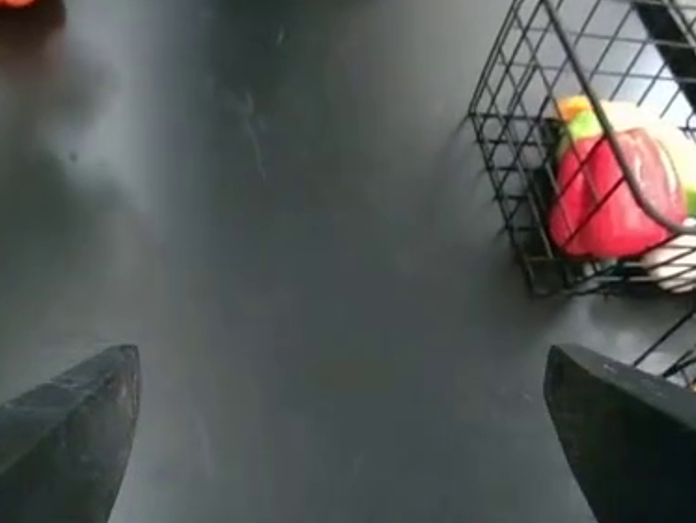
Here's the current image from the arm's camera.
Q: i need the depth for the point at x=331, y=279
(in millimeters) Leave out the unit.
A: 367
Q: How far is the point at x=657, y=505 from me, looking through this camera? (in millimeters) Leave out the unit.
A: 82
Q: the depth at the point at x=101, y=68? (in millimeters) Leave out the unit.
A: 406
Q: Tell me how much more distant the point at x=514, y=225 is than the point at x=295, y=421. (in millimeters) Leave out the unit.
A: 116
